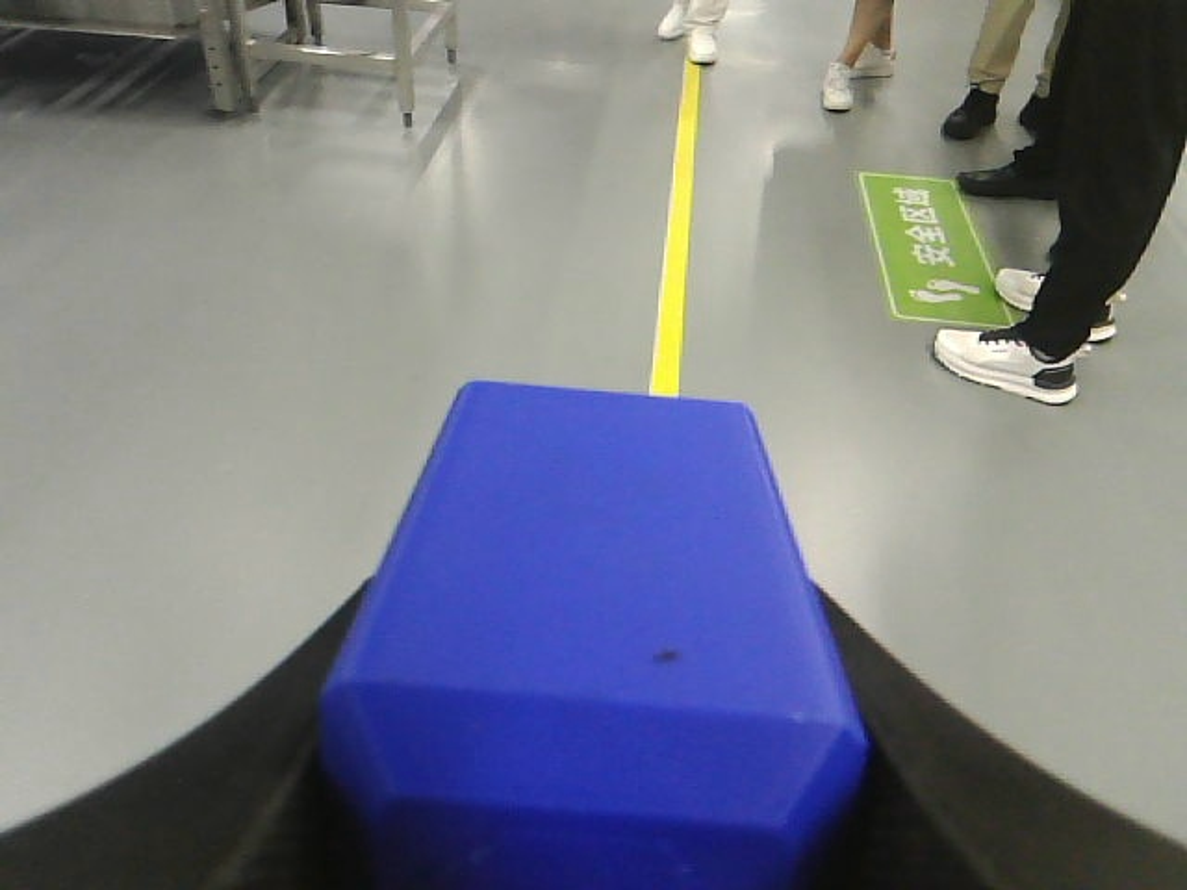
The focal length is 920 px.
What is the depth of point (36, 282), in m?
1.963
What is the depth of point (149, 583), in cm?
135.7
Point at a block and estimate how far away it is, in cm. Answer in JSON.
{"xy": [587, 690], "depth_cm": 8.1}
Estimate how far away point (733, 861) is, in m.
0.076
